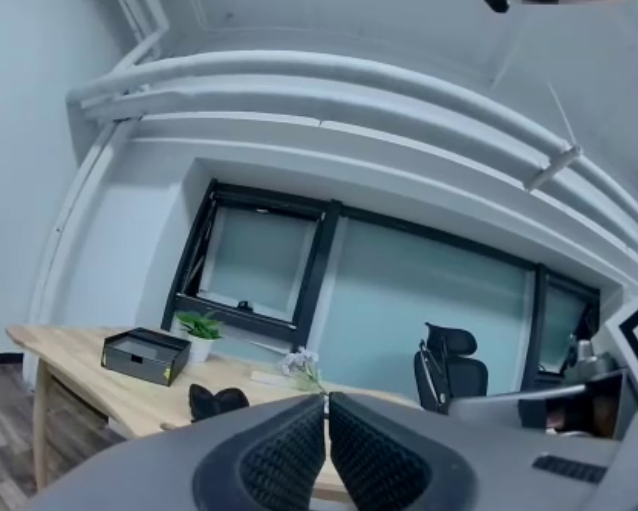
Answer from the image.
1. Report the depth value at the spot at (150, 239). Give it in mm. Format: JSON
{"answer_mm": 1224}
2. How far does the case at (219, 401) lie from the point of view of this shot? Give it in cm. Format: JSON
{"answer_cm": 47.5}
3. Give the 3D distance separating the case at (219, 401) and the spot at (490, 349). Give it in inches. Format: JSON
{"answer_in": 68.0}
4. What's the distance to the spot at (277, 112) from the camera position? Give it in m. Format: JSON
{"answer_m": 1.151}
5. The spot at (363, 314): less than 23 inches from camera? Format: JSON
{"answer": false}
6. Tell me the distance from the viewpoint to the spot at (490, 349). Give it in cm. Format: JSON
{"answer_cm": 131.9}
